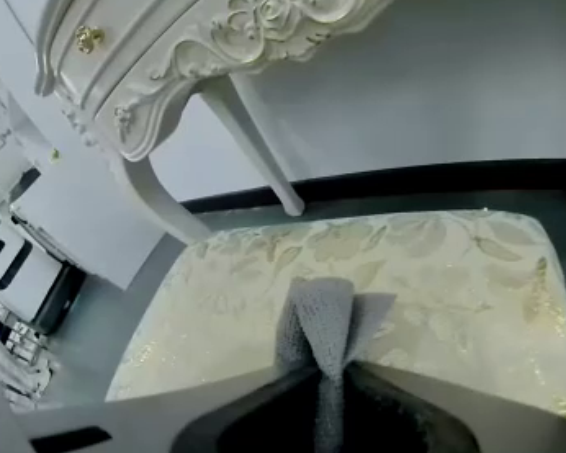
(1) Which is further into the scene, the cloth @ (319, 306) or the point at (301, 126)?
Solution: The point at (301, 126).
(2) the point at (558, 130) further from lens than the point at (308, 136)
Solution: no
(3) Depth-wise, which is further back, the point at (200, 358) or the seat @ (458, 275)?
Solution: The point at (200, 358) sits farther back.
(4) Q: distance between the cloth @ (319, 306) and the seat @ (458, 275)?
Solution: Just about 0.070 m.
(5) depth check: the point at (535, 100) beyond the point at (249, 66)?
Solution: yes
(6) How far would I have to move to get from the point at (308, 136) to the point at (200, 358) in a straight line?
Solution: Just about 0.715 m.
